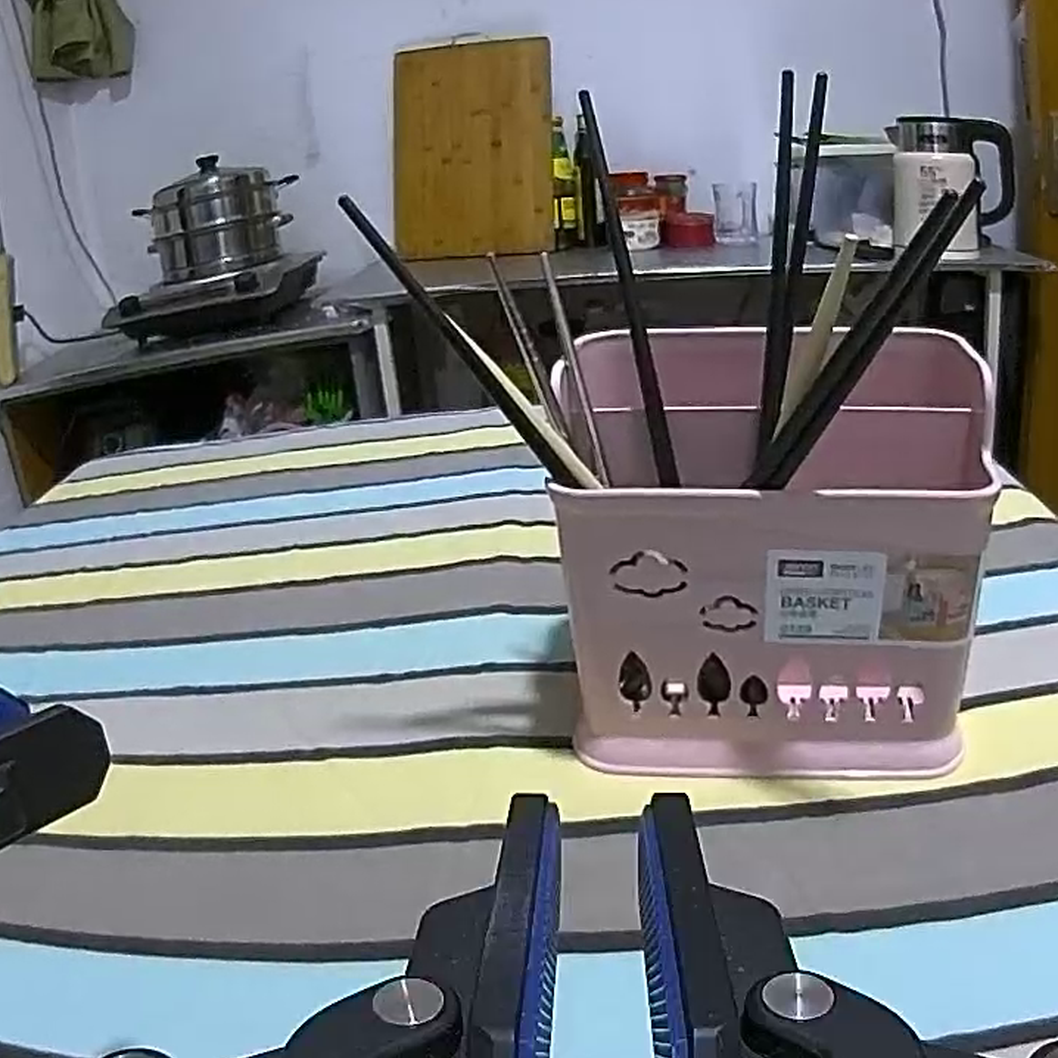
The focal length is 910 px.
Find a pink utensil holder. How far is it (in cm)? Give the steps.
Pixel: (797, 628)
Edges: (560, 552), (982, 552)
Size in the image = 982 - 560 = 422 px
Real size ≈ 13.5 cm
Depth = focal length × real size / size in the image = 910 × 13.5 / 422 = 29.1 cm
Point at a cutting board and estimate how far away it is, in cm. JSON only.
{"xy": [469, 103], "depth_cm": 153.5}
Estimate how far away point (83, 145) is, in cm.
154.8
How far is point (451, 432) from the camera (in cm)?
71.1
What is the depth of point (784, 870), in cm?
27.5
